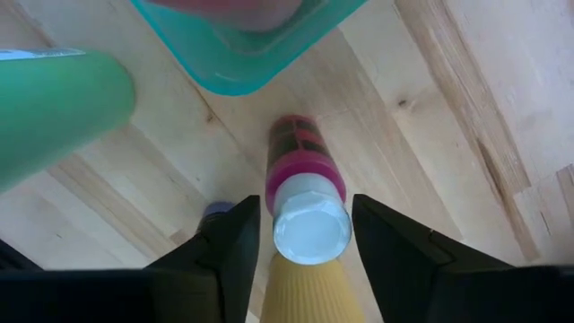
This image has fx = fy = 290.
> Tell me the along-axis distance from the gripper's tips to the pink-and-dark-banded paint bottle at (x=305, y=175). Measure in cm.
0.6 centimeters.
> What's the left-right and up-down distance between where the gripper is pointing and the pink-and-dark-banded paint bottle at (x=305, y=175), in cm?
0.3 centimeters left and 1.1 centimeters up.
